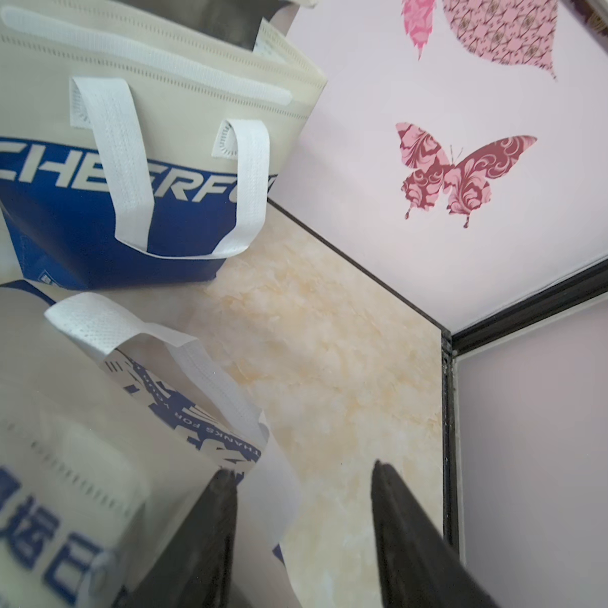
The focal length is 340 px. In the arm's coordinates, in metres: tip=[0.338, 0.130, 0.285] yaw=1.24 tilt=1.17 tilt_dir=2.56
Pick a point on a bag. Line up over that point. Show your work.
Bag: pixel (138, 123)
Where the gripper would land: (138, 535)
Offset right in the picture ≈ -0.086 m
Offset up in the picture ≈ 0.179 m
Picture right, in the arm's axes = (cos(yaw), sin(yaw)) = (cos(1.24), sin(1.24)) = (0.325, 0.946)
Picture up, in the arm's axes = (-sin(yaw), cos(yaw)) = (-0.946, 0.325)
Move = offset right × picture right + offset up × picture up = -0.086 × (0.325, 0.946) + 0.179 × (-0.946, 0.325) = (-0.197, -0.023) m
New position = tip + move = (0.338, 0.130) + (-0.197, -0.023) = (0.141, 0.107) m
Length of the move = √((-0.197)² + (-0.023)²) = 0.198 m
Lined up before the move (within 0.02 m)? 0.198 ≥ 0.02, so no
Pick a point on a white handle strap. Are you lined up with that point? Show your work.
White handle strap: pixel (104, 108)
Where the gripper would land: (138, 535)
Offset right in the picture ≈ -0.102 m
Offset up in the picture ≈ 0.172 m
Picture right, in the arm's axes = (cos(yaw), sin(yaw)) = (cos(1.24), sin(1.24)) = (0.325, 0.946)
Picture up, in the arm's axes = (-sin(yaw), cos(yaw)) = (-0.946, 0.325)
Move = offset right × picture right + offset up × picture up = -0.102 × (0.325, 0.946) + 0.172 × (-0.946, 0.325) = (-0.196, -0.041) m
New position = tip + move = (0.338, 0.130) + (-0.196, -0.041) = (0.142, 0.089) m
Length of the move = √((-0.196)² + (-0.041)²) = 0.200 m
Lined up (within 0.02 m)? 0.200 ≥ 0.02, so no
